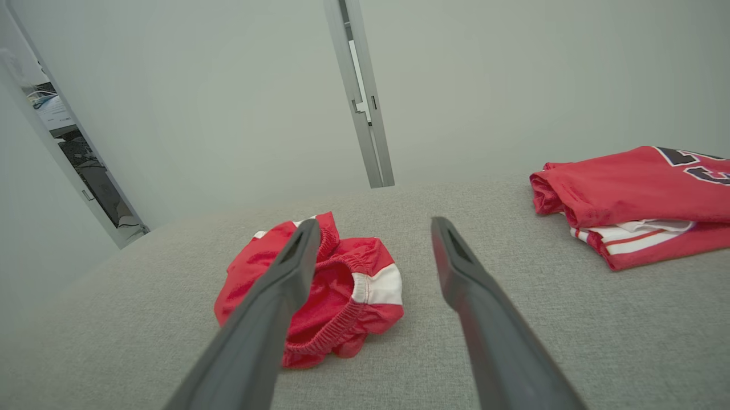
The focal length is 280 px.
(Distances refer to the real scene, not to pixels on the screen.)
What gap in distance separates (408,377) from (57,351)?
44.5 centimetres

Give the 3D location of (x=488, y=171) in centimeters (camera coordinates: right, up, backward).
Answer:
(33.5, 8.8, -77.3)

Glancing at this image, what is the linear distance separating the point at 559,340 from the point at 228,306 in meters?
0.271

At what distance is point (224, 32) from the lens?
0.735 m

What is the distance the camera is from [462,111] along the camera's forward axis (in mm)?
719

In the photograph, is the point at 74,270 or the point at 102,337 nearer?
the point at 102,337

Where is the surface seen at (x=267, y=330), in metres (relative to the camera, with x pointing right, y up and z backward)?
(-0.024, -0.031, -0.067)

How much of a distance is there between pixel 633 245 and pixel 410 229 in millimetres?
218

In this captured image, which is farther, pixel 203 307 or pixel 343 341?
pixel 203 307

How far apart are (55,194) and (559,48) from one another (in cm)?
135.9

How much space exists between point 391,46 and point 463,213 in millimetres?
505

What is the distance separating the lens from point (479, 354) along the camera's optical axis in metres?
0.066

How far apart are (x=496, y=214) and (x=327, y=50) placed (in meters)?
0.599

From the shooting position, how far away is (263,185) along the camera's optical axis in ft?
3.107

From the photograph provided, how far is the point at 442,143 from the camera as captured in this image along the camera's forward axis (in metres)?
0.767

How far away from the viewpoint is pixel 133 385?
0.864 feet

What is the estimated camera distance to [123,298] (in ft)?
1.290

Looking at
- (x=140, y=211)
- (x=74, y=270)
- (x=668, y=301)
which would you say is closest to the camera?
(x=668, y=301)

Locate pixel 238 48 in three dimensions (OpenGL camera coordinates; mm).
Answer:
(-345, 418, -748)

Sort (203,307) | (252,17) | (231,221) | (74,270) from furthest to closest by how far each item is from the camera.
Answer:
(74,270) > (252,17) > (231,221) > (203,307)

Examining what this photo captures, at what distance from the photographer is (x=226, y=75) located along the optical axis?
2.590 ft

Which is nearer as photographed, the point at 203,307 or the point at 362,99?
the point at 203,307

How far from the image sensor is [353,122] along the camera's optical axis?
0.786m
